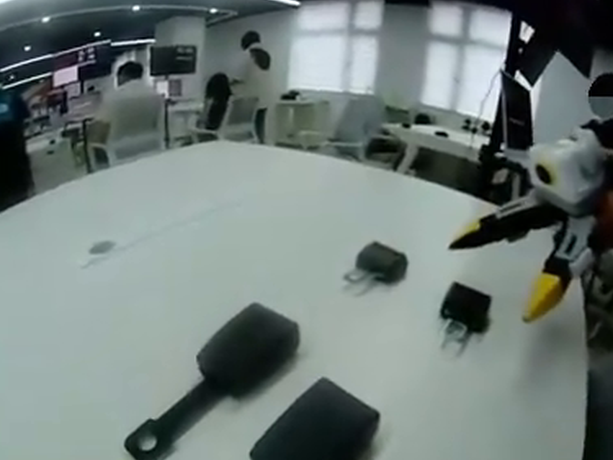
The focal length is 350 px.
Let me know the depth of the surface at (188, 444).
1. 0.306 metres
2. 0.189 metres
2.
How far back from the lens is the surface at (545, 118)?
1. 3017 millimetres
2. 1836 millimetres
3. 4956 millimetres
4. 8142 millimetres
1.
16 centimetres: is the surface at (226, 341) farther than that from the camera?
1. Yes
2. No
1.
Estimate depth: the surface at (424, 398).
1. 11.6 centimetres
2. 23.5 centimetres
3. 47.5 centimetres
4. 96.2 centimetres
2.
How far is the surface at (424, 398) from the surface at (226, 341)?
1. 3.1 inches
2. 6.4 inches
2.
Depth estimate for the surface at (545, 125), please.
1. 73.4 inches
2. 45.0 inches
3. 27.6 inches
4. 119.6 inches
4.
